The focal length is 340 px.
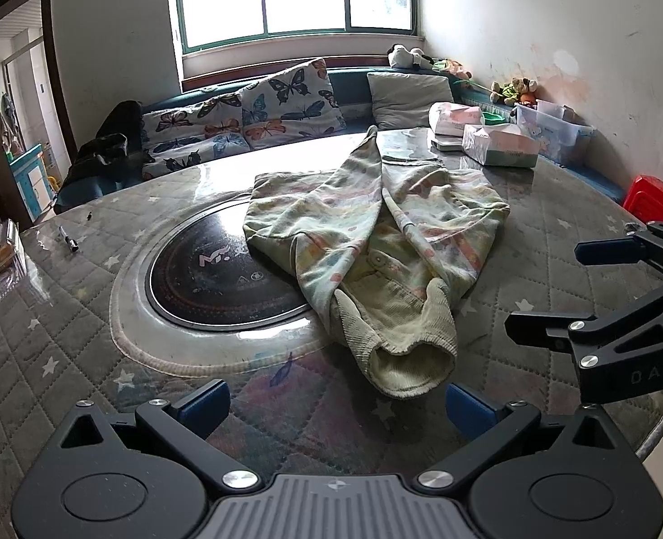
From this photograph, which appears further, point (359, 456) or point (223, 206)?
point (223, 206)

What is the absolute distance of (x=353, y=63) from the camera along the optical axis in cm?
218.3

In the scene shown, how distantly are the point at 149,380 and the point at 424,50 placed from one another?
336.8 cm

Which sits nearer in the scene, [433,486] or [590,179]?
[433,486]

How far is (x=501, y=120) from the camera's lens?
171.7 centimetres

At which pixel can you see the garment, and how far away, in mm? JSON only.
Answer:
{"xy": [381, 247], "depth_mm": 306}

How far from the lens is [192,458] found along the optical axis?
63mm

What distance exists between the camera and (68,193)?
3.639 ft

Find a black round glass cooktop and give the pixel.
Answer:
(219, 278)

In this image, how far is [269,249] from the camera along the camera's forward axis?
32.6 centimetres

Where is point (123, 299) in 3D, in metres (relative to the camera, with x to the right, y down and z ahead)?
(-0.214, 0.026, 0.296)

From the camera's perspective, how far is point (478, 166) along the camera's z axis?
51.5 centimetres

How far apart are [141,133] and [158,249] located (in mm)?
1708

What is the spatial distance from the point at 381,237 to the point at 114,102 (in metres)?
2.16

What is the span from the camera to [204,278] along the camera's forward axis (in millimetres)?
316

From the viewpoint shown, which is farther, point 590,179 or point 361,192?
point 590,179

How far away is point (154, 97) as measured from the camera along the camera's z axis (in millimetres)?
1681

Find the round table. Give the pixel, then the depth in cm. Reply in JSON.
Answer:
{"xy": [66, 346], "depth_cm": 24.5}

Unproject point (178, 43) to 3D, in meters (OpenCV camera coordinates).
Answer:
(-1.103, -1.672, 1.828)

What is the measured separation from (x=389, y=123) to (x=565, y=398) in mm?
2023
